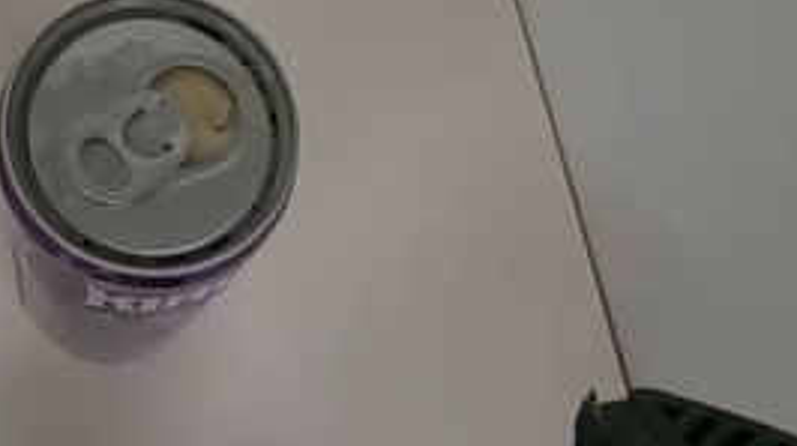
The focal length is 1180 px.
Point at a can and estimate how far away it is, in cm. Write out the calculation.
Pixel: (148, 121)
Opposite edges: (25, 60), (237, 272)
Apparent size = sqrt((237 - 25)^2 + (272 - 60)^2) = 300 px
Actual size ≈ 5.4 cm
Distance = focal length * actual size / apparent size = 1180 * 5.4 / 300 = 21.2 cm
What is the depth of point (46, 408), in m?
0.35
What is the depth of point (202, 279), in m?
0.22
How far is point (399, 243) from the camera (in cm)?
37.8
